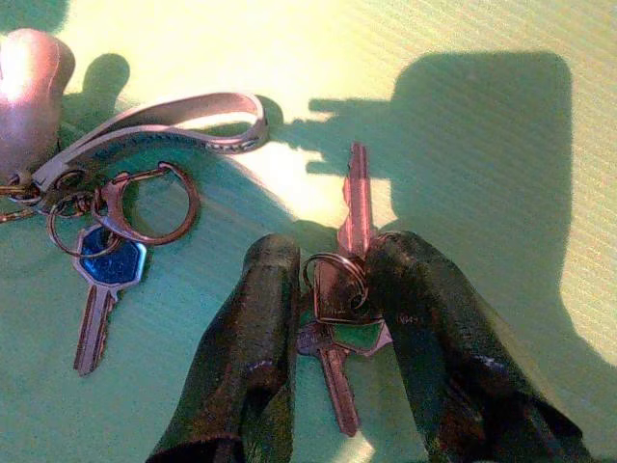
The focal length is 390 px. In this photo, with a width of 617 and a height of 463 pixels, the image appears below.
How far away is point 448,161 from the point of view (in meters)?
0.108

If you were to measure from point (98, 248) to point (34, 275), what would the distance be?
2.4 centimetres

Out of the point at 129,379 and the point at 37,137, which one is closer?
the point at 37,137

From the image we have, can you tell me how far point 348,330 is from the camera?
0.106 m

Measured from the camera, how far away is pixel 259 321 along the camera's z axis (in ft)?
0.220

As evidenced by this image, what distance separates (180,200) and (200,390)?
6.4 centimetres

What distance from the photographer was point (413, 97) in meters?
0.107

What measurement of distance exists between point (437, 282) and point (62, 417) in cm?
11.7

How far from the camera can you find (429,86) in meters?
0.107

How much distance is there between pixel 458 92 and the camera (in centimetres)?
10.7

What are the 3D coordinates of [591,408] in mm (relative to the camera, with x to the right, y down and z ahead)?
(79, 50, 109)

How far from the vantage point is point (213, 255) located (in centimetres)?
11.2

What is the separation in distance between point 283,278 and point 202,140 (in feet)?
0.136

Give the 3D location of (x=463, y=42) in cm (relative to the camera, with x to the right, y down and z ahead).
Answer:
(4.2, -5.0, 10.6)

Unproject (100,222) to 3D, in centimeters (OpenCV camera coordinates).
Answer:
(-5.6, -0.1, 10.5)

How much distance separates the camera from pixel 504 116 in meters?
0.107

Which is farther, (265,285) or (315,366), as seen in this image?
(315,366)

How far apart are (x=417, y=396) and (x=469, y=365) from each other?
0.76 inches

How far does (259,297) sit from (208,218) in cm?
4.6

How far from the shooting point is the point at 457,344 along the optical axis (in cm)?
6.2

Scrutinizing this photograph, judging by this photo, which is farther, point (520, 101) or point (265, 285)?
point (520, 101)
